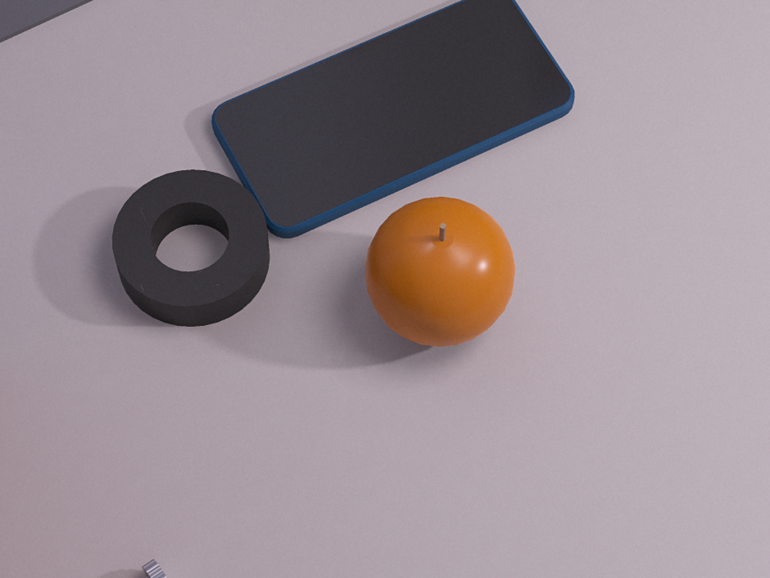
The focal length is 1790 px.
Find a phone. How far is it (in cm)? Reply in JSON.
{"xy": [391, 112], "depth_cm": 76.5}
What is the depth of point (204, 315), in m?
0.720
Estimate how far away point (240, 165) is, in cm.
75.3
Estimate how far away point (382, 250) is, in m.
0.692
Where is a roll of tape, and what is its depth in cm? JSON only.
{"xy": [176, 211], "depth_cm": 73.6}
